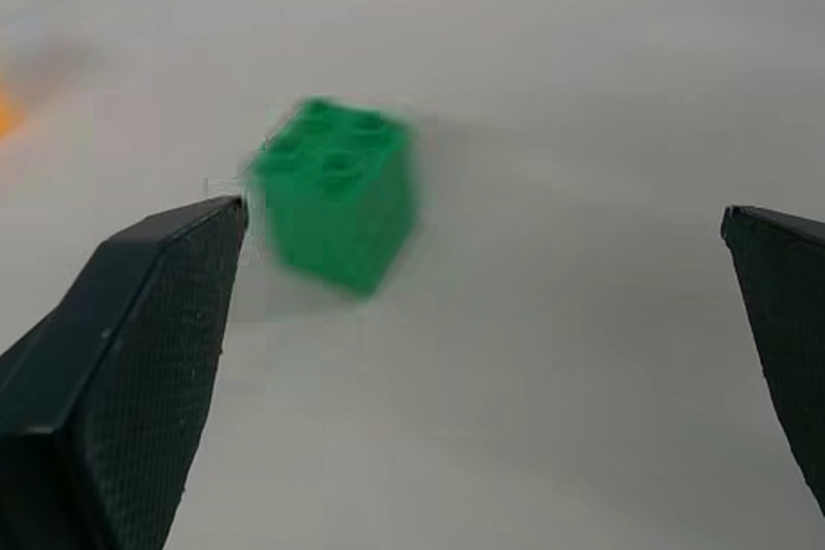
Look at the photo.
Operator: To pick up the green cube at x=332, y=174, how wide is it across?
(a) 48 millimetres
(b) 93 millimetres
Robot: (a) 48 millimetres
